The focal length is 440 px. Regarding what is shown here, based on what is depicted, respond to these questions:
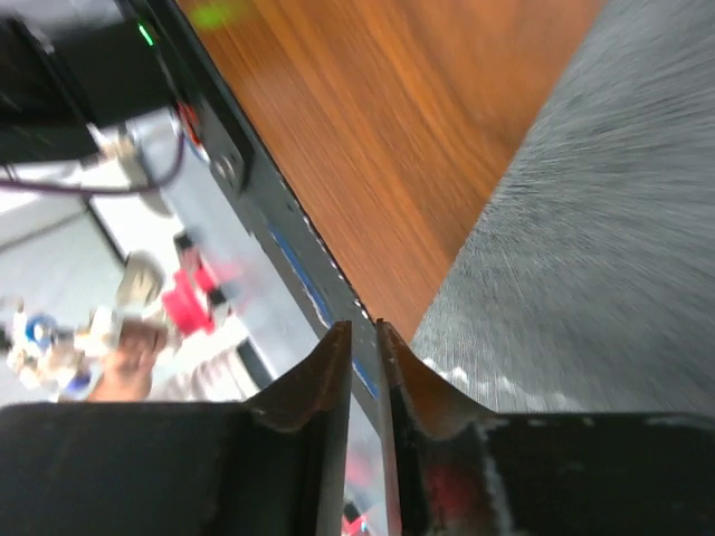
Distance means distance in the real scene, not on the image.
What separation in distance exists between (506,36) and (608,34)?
2.5cm

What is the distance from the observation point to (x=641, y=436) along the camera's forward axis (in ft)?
0.106

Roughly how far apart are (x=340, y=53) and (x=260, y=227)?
0.637ft

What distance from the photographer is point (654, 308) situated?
9.8cm

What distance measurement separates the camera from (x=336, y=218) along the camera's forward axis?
226mm

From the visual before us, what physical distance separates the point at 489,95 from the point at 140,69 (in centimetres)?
24.7

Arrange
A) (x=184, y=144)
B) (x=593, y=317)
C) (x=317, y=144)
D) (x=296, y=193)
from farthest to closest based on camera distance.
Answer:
1. (x=184, y=144)
2. (x=296, y=193)
3. (x=317, y=144)
4. (x=593, y=317)

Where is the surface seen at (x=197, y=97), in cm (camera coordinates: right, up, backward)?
(-10.7, 11.3, -27.7)

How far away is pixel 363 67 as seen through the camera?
145 mm

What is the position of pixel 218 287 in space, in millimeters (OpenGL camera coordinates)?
(-250, -21, -740)

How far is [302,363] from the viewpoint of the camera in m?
0.102

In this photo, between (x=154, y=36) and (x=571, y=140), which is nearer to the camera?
(x=571, y=140)

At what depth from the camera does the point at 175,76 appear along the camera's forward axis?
0.279 m

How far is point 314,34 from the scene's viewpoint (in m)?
0.159

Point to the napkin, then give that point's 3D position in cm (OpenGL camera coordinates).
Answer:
(603, 257), at (5.6, 0.4, -10.3)

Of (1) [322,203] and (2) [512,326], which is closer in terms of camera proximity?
(2) [512,326]

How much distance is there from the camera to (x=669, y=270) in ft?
0.297

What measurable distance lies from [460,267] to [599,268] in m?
0.055
